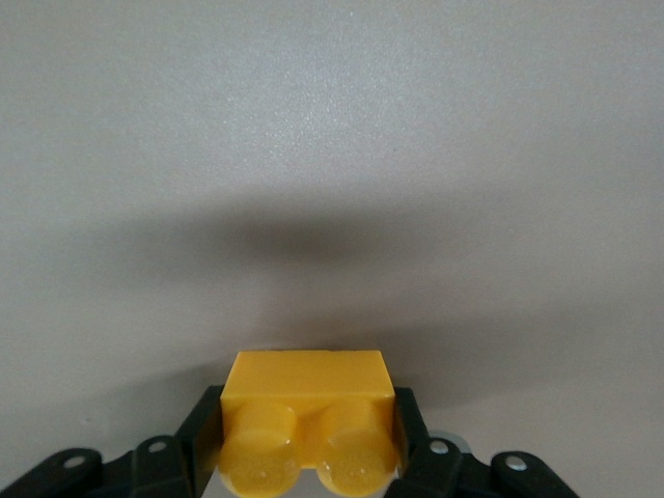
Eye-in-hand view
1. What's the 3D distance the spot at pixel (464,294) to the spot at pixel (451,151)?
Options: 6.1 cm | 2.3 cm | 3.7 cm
6.1 cm
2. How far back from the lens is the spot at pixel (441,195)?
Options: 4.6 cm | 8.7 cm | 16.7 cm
16.7 cm
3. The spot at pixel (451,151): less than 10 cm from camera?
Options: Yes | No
No
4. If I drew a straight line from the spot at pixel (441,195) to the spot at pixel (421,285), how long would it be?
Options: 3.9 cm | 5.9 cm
3.9 cm
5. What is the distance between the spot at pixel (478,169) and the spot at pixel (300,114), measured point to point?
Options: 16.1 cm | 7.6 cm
7.6 cm
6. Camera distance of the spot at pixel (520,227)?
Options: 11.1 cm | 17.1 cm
17.1 cm
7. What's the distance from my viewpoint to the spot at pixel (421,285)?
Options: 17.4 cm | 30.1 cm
17.4 cm
